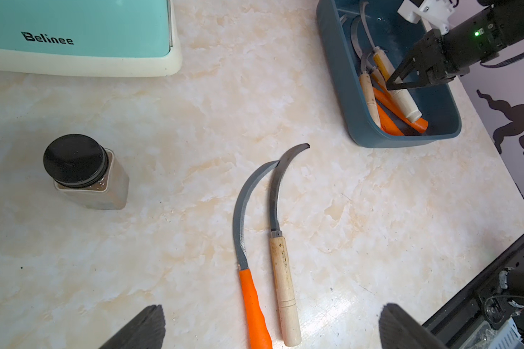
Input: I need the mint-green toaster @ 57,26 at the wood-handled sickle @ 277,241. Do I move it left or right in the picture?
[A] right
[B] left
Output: A
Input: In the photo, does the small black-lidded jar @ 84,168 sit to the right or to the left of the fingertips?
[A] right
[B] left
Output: B
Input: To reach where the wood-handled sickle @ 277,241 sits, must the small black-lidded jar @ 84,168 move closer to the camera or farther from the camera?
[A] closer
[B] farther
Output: B
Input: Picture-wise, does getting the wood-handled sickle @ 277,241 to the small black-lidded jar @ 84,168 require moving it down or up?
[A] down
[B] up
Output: B
